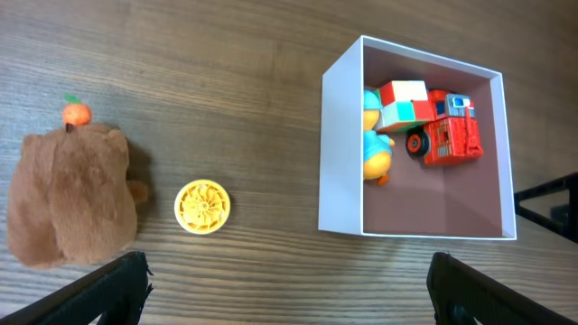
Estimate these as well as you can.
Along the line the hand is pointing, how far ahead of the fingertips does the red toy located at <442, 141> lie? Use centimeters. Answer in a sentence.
Projected onto the approach axis, the distance from the fingertips to the red toy located at <442, 141> comes to 24.6 cm.
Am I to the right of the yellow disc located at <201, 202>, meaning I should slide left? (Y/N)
Y
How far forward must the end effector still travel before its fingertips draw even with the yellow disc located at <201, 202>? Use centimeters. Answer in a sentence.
Ignoring sideways offset, the yellow disc located at <201, 202> is ahead of the fingertips along the approach axis by 15.8 cm.
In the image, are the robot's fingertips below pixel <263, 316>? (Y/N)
N.
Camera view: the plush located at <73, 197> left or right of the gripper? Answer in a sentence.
Relative to my fingers, the plush located at <73, 197> is on my left.
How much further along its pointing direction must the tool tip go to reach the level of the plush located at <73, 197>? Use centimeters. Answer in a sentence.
Along where the gripper points, the separation between its tips and the plush located at <73, 197> is 9.5 cm.
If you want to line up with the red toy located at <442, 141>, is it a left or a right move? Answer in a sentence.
Relative to my fingers, the red toy located at <442, 141> is on my right.
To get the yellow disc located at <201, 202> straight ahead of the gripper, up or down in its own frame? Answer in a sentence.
In the gripper's own frame, pointing straight at the yellow disc located at <201, 202> requires the gripper to move down.
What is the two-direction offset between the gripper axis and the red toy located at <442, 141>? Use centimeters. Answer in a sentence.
The sideways and vertical offset from the gripper's axis to the red toy located at <442, 141> is 17.8 cm right and 5.4 cm down.
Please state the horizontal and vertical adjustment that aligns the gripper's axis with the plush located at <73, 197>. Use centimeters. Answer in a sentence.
To line the gripper up with the plush located at <73, 197> in its own frame, it should move 14.6 cm left and 3.5 cm down.
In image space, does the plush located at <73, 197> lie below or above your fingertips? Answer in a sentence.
The plush located at <73, 197> appears above the fingertips in the photo.
